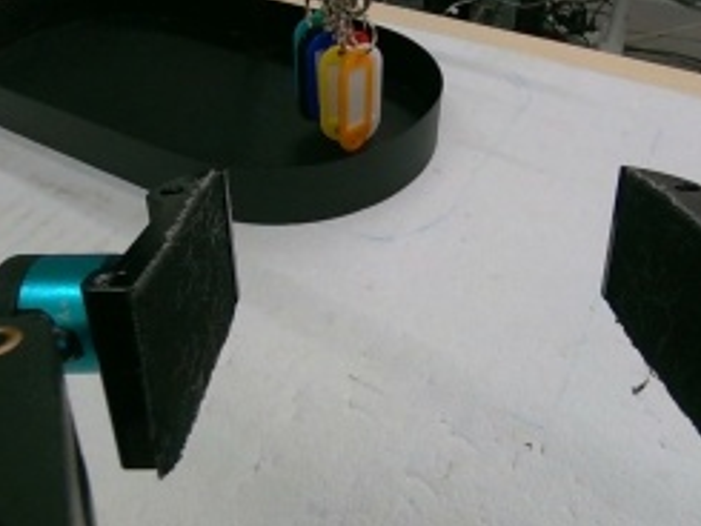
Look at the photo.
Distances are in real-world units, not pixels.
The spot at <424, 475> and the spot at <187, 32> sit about 13.4 inches from each other.
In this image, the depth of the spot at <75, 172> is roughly 11.9 inches.
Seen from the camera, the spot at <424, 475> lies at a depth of 7.3 inches.
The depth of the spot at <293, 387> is 8.3 inches.
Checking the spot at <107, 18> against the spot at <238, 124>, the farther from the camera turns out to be the spot at <107, 18>.
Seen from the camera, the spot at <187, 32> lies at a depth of 16.2 inches.
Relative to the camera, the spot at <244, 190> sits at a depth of 10.2 inches.
